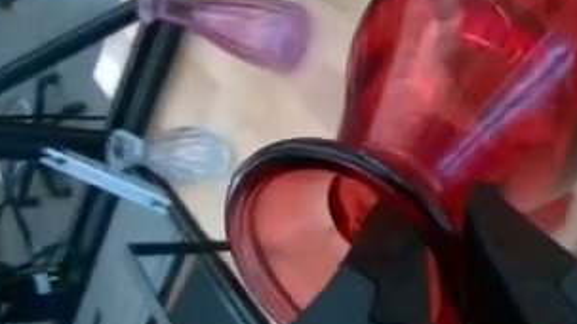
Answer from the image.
how much further back is the spot at pixel [92, 218] compared to the spot at pixel [248, 94]
Report lengths in cm. A rough figure will do. 21 cm.
how much further back is the spot at pixel [465, 77] compared to the spot at pixel [400, 233]
Report lengths in cm. A rough figure will do. 3 cm.
how much further back is the spot at pixel [6, 33] compared to the spot at pixel [96, 195]
Report lengths in cm. A rough figure will do. 254 cm.
How far is the spot at pixel [427, 284] to the spot at pixel [248, 94], in cm? A rough figure will do. 58 cm.
